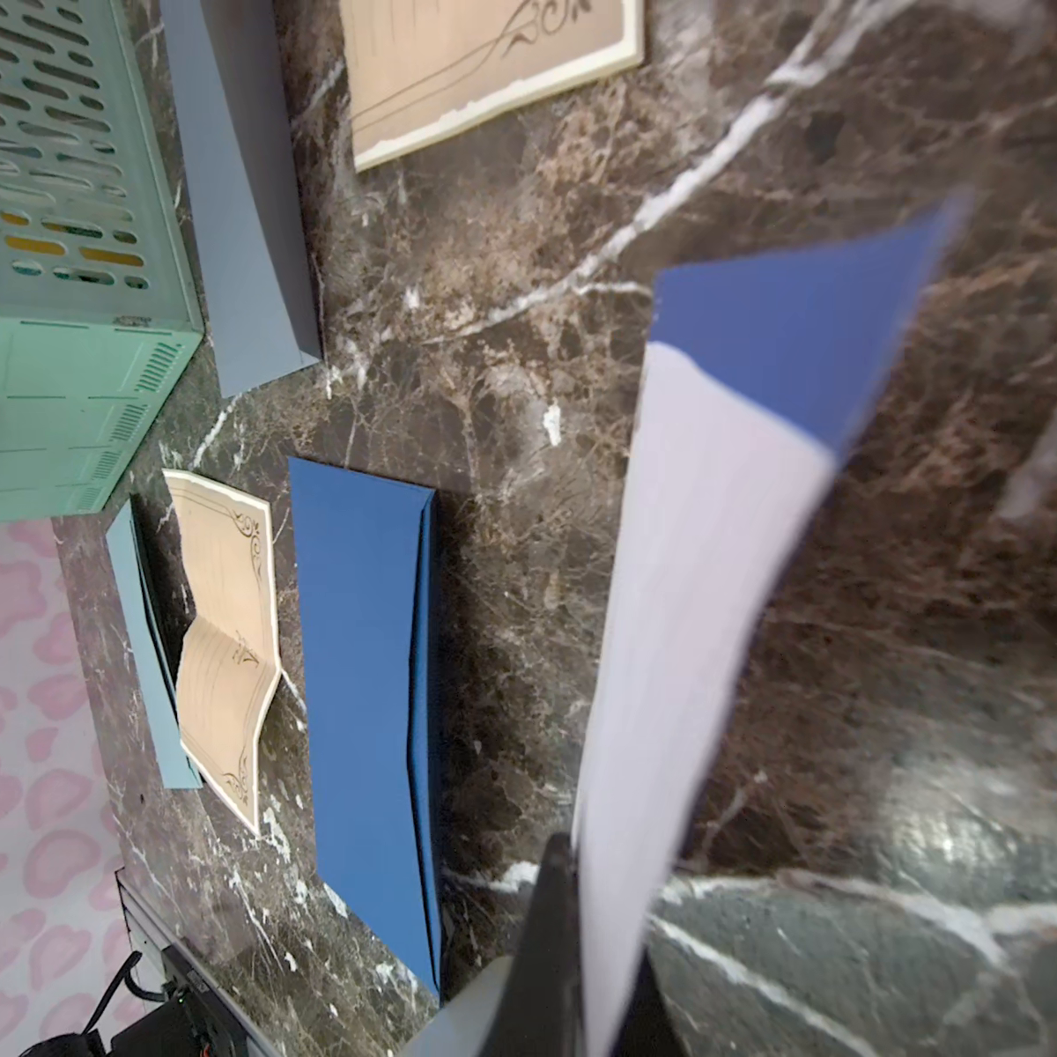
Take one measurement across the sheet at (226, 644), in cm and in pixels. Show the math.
Actual span ≈ 18.8 cm
Edges: (218, 483), (235, 814)
Span in pixels = √((235 - 218)² + (814 - 483)²) = 331 px
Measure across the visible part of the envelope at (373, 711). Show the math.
Actual span ≈ 21.6 cm
Edges: (360, 473), (387, 947)
Span in pixels = √((387 - 360)² + (947 - 473)²) = 475 px
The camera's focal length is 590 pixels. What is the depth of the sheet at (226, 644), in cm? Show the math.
Depth = focal length × actual span / span in pixels = 590 × 18.8 / 331 = 33.5 cm
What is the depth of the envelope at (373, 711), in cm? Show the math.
Depth = focal length × actual span / span in pixels = 590 × 21.6 / 475 = 26.8 cm
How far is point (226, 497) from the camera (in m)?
0.343
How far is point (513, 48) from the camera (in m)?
0.162
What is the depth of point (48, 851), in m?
0.715
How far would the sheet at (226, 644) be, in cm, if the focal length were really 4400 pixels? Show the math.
Depth = focal length × actual span / span in pixels = 4400 × 18.8 / 331 = 249.9 cm
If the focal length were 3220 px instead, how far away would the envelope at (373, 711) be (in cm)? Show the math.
Depth = focal length × actual span / span in pixels = 3220 × 21.6 / 475 = 146.4 cm
